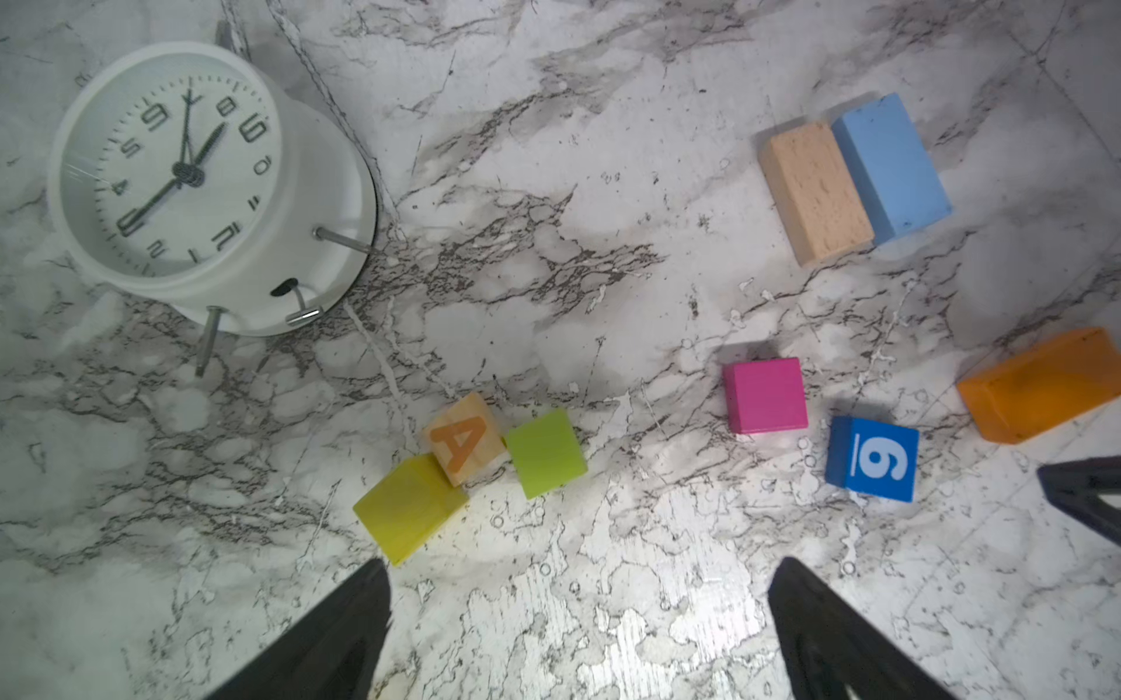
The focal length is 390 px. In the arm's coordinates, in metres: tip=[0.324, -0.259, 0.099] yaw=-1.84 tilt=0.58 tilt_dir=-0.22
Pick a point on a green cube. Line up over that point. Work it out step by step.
Green cube: pixel (546, 451)
Going straight down, the gripper lands at: (579, 496)
Offset right in the image ≈ -0.014 m
Offset up in the image ≈ 0.022 m
Image right, in the arm's axes = (cos(yaw), sin(yaw)) = (cos(-1.84), sin(-1.84)) = (-0.266, -0.964)
Image up, in the arm's axes = (-sin(yaw), cos(yaw)) = (0.964, -0.266)
Move = offset right × image right + offset up × image up = -0.014 × (-0.266, -0.964) + 0.022 × (0.964, -0.266) = (0.025, 0.008) m
Target = tip + move = (0.324, -0.259) + (0.025, 0.008) = (0.349, -0.251) m
Distance to move = √(0.025² + 0.008²) = 0.026 m
Lined up before the move (within 0.02 m)? 0.026 ≥ 0.02, so no
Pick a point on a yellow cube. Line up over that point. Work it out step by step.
Yellow cube: pixel (406, 515)
Going straight down, the gripper lands at: (579, 496)
Offset right in the image ≈ -0.072 m
Offset up in the image ≈ -0.001 m
Image right, in the arm's axes = (cos(yaw), sin(yaw)) = (cos(-1.84), sin(-1.84)) = (-0.266, -0.964)
Image up, in the arm's axes = (-sin(yaw), cos(yaw)) = (0.964, -0.266)
Move = offset right × image right + offset up × image up = -0.072 × (-0.266, -0.964) + (-0.001) × (0.964, -0.266) = (0.018, 0.070) m
Target = tip + move = (0.324, -0.259) + (0.018, 0.070) = (0.342, -0.189) m
Distance to move = √(0.018² + 0.070²) = 0.072 m
Lined up before the move (within 0.02 m)? 0.072 ≥ 0.02, so no
